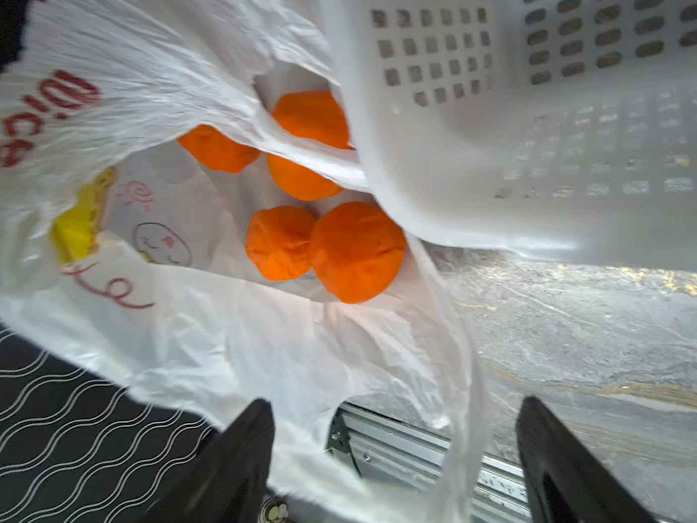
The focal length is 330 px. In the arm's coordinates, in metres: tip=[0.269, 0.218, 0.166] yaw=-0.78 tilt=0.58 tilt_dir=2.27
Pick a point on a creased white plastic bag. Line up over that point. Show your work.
Creased white plastic bag: at (159, 23)
Where the gripper would land: (534, 226)
Gap right in the image: about -0.182 m
Gap up in the image: about 0.107 m
Image right, in the arm's axes = (cos(yaw), sin(yaw)) = (cos(-0.78), sin(-0.78)) = (0.711, -0.703)
Image up, in the arm's axes = (-sin(yaw), cos(yaw)) = (0.703, 0.711)
Move = gap right * image right + gap up * image up = -0.182 * (0.711, -0.703) + 0.107 * (0.703, 0.711) = (-0.054, 0.204) m
Goal = tip + move = (0.269, 0.218) + (-0.054, 0.204) = (0.215, 0.422) m
Distance to move = sqrt((-0.054)^2 + 0.204^2) = 0.211 m
Lined up before moving (within 0.02 m)? 0.211 >= 0.02, so no
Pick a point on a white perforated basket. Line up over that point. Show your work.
White perforated basket: at (606, 100)
Where the gripper would land: (534, 226)
Gap right in the image: about 0.025 m
Gap up in the image: about 0.074 m
Image right, in the arm's axes = (cos(yaw), sin(yaw)) = (cos(-0.78), sin(-0.78)) = (0.711, -0.703)
Image up, in the arm's axes = (-sin(yaw), cos(yaw)) = (0.703, 0.711)
Move = gap right * image right + gap up * image up = 0.025 * (0.711, -0.703) + 0.074 * (0.703, 0.711) = (0.070, 0.035) m
Goal = tip + move = (0.269, 0.218) + (0.070, 0.035) = (0.339, 0.253) m
Distance to move = sqrt(0.070^2 + 0.035^2) = 0.078 m
Lined up before moving (within 0.02 m)? 0.078 >= 0.02, so no
